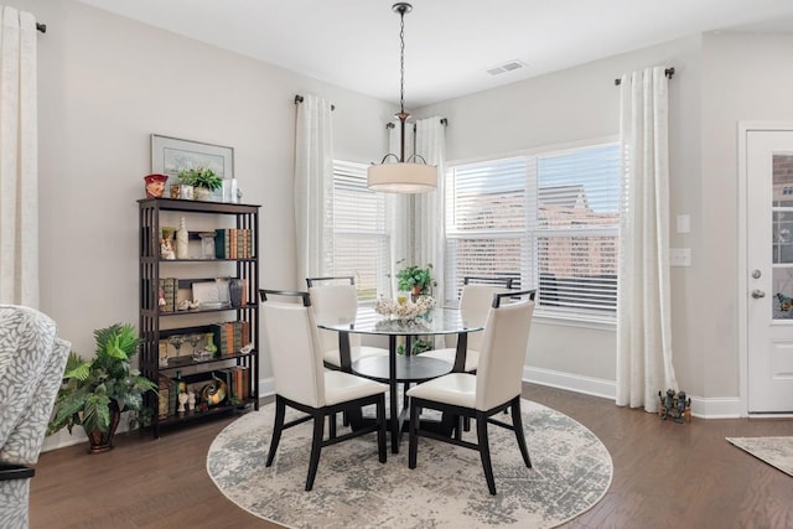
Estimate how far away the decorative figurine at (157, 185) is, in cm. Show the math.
Edges: (143, 178), (168, 178)
Actual size ~ 16.7 cm
Size in pixels = 168 - 143 = 25 px
Focal length ~ 490 px
Depth = focal length * actual size / size in pixels = 490 * 16.7 / 25 = 327.3 cm
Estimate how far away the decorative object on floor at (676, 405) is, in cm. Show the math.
Edges: (674, 389), (674, 421)
Actual size ~ 22.8 cm
Size in pixels = 421 - 389 = 32 px
Depth = focal length * actual size / size in pixels = 490 * 22.8 / 32 = 349.1 cm
